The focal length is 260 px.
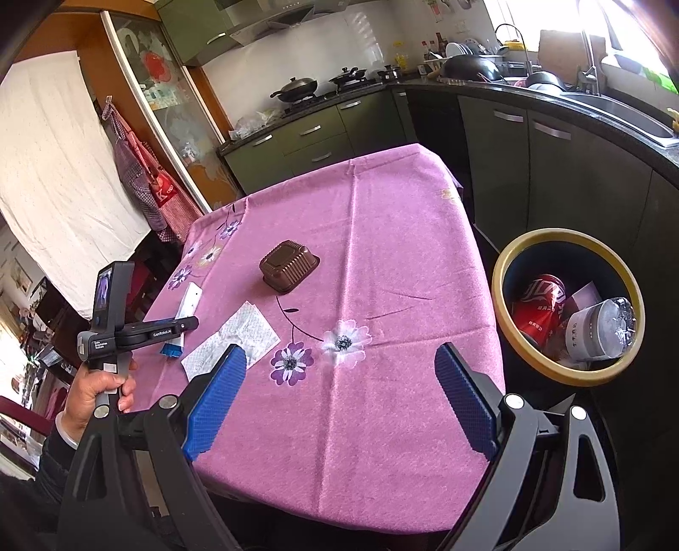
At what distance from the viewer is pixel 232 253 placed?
1.496ft

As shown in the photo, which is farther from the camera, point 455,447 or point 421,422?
point 421,422

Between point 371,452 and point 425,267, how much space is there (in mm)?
190

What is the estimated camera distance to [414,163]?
43.1 cm

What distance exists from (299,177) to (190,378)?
1.472 ft

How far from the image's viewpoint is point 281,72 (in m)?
1.60

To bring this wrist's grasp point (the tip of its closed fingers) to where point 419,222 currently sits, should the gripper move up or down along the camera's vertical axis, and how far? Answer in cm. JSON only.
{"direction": "up", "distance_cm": 11.1}

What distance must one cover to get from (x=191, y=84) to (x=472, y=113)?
1.91m

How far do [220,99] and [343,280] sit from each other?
230.8 cm

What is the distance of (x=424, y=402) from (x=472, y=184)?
1.13 metres

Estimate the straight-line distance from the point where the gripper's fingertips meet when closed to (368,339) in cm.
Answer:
10.8

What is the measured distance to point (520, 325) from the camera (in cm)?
26.7

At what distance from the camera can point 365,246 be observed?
0.33m

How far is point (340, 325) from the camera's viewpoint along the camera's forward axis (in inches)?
10.03

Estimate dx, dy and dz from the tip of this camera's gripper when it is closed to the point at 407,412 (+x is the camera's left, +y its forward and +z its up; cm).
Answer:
(-5.1, 4.3, -6.3)

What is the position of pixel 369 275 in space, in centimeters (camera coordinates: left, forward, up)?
(-3.6, 28.9, 0.5)

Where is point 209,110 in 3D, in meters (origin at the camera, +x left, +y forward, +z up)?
(0.993, 1.532, 1.316)

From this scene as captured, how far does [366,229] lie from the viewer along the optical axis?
35.3 cm

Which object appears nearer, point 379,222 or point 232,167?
point 379,222

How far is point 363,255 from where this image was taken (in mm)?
317

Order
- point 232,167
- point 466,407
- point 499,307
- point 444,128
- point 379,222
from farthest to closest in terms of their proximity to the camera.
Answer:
1. point 232,167
2. point 444,128
3. point 379,222
4. point 499,307
5. point 466,407

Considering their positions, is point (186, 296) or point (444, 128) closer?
point (186, 296)

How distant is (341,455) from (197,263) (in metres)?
0.48

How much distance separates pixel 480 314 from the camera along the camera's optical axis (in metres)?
0.20

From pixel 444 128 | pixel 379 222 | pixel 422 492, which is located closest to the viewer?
pixel 422 492

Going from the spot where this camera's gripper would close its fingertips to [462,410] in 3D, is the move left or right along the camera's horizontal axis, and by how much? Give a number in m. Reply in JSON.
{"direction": "right", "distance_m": 0.045}

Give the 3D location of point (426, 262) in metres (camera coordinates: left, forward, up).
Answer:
(-0.097, 0.271, 0.019)
